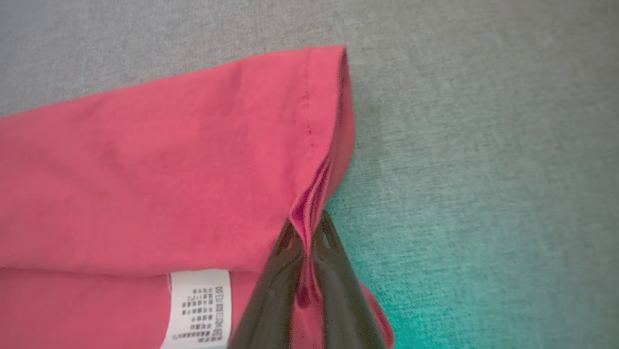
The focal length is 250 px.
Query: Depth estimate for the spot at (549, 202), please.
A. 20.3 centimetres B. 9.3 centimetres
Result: B
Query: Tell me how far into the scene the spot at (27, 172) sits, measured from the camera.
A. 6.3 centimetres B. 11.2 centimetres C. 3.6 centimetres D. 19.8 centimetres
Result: B
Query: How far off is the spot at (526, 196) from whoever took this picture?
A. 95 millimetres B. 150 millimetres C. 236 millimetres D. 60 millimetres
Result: A
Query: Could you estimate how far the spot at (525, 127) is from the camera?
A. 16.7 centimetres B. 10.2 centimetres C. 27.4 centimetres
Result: B
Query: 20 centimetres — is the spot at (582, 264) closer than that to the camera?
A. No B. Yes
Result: B
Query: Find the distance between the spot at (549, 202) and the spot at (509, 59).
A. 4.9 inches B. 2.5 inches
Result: B
